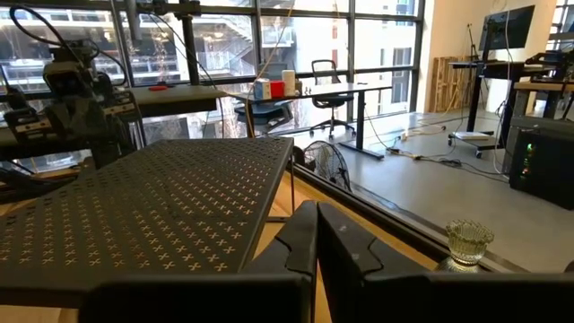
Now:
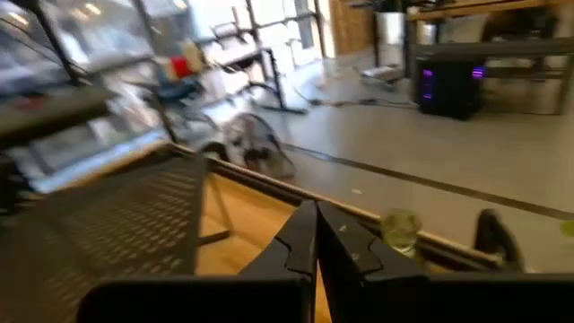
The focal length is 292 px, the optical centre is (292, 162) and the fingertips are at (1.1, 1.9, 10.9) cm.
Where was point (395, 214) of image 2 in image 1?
[458, 225]
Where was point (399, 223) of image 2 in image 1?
[463, 233]
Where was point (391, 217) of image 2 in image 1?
[454, 227]
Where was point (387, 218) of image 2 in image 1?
[450, 228]
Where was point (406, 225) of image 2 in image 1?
[472, 235]
